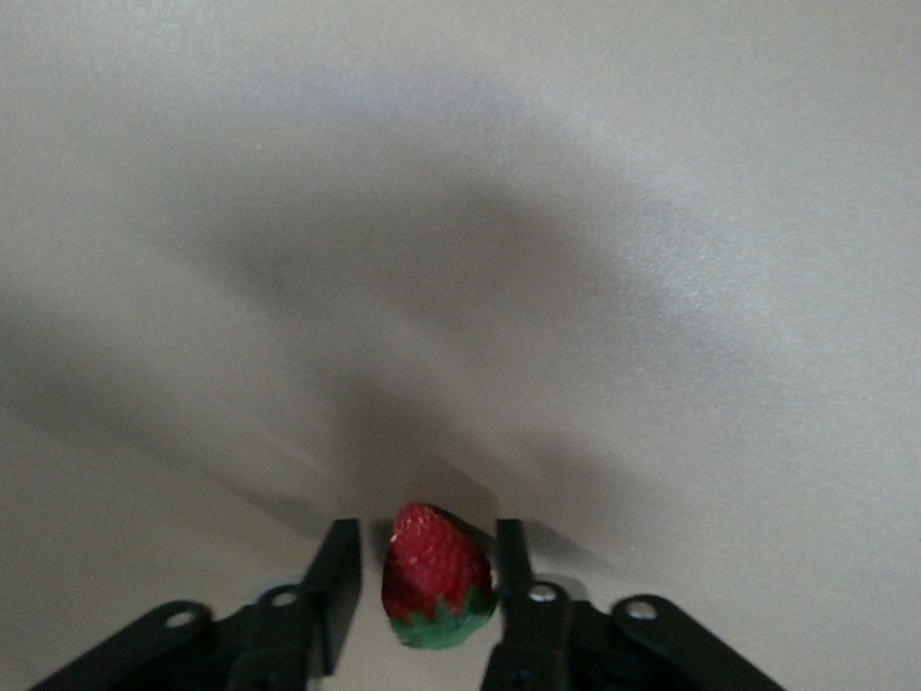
Prompt: Verify: width of the strawberry > 4 centimetres? Format: JSON
Response: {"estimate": false}

Prompt: What's the z-distance of the strawberry from the camera? Report lengths in centimeters. Format: JSON
Response: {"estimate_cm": 13.7}

